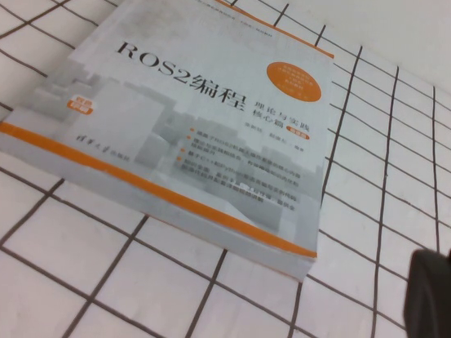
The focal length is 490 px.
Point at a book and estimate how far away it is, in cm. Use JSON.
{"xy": [185, 113], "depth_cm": 32.8}
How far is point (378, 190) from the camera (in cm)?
39.2
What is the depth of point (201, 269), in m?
0.267
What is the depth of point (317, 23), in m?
0.563
